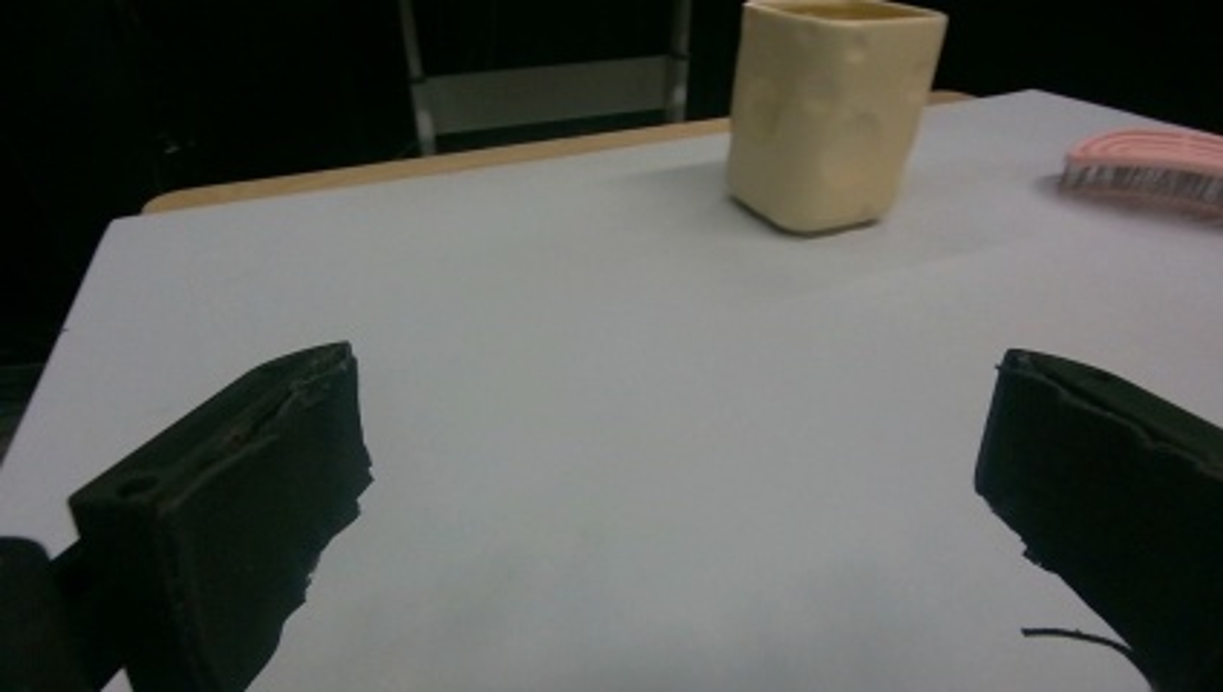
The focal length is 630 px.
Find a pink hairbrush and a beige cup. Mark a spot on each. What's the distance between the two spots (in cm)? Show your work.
Pink hairbrush: pixel (1143, 165), depth ≈ 38.3 cm
Beige cup: pixel (837, 56), depth ≈ 29.5 cm
Gap in the image plane ≈ 22.3 cm
Depth gap = 38.3 - 29.5 = 8.8 cm
Distance = √(gap in the image plane² + depth gap²) = √(22.3² + 8.8²) = 24.0 cm
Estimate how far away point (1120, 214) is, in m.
0.387
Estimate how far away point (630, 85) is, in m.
1.840
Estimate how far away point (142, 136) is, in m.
1.236
